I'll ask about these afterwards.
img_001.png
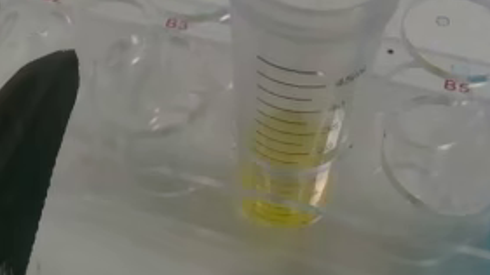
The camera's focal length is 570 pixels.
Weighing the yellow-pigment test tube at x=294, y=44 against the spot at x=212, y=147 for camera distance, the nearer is the yellow-pigment test tube at x=294, y=44.
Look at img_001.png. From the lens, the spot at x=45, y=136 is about 0.112m away.
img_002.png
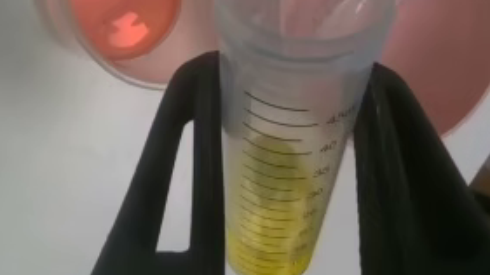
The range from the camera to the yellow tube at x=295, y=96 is 0.106m.
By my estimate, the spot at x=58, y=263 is 0.308m from the camera.
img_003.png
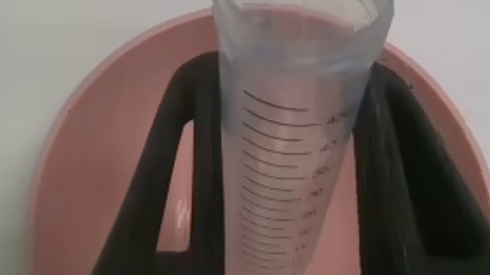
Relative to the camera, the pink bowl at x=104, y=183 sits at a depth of 0.205m.
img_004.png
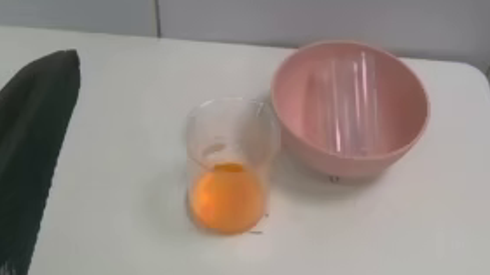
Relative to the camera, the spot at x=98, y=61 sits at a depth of 0.639m.
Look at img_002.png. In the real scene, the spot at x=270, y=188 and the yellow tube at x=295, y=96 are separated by 0.030m, point to point.
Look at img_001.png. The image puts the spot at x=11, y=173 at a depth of 0.099m.
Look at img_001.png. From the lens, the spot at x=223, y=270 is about 0.189m away.
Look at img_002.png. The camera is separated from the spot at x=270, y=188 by 0.129m.
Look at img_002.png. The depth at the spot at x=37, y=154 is 0.292m.
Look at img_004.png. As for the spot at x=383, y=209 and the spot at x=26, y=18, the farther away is the spot at x=26, y=18.
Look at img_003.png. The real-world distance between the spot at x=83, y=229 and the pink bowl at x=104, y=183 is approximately 0.018m.
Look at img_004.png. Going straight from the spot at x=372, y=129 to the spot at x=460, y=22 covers 0.169m.
